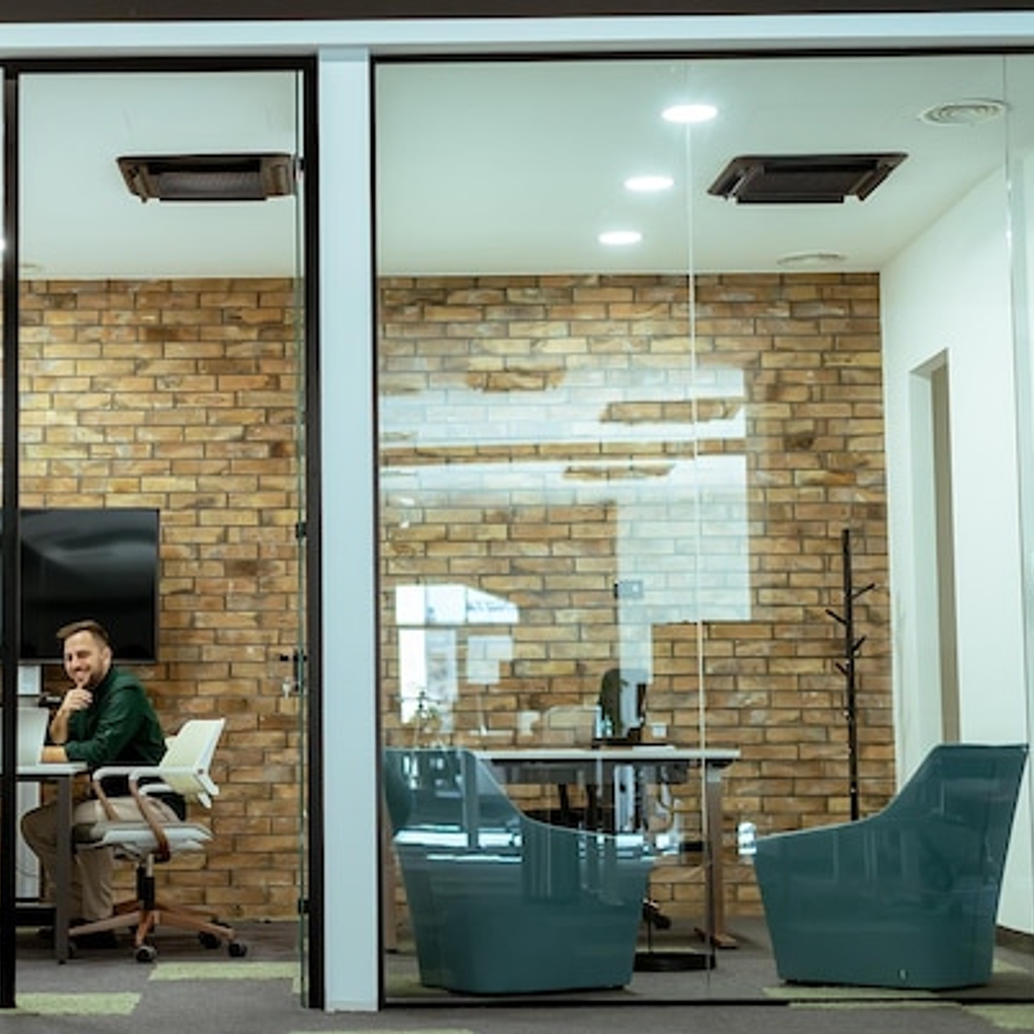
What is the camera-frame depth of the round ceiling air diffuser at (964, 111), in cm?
630.1
